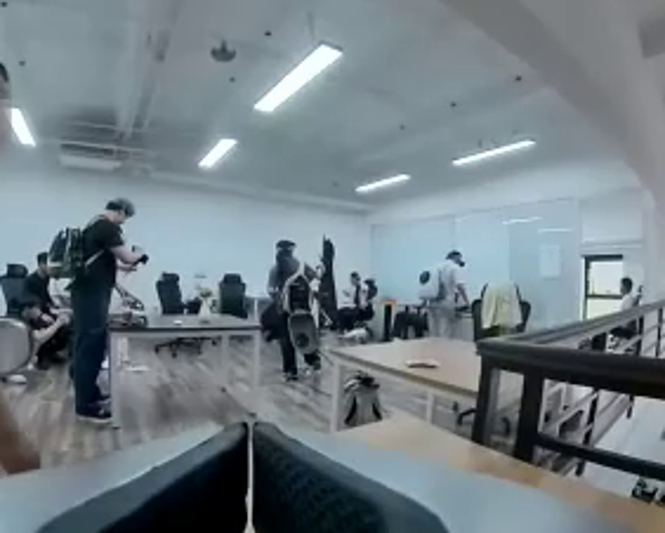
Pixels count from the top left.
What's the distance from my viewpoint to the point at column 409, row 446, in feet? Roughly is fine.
3
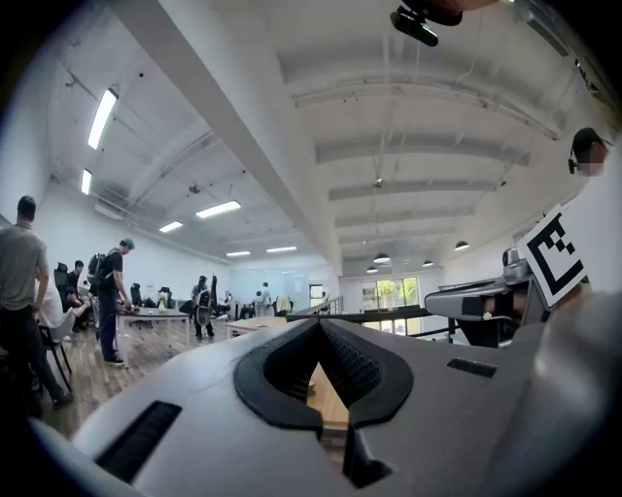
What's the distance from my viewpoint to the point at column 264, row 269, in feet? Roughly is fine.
20
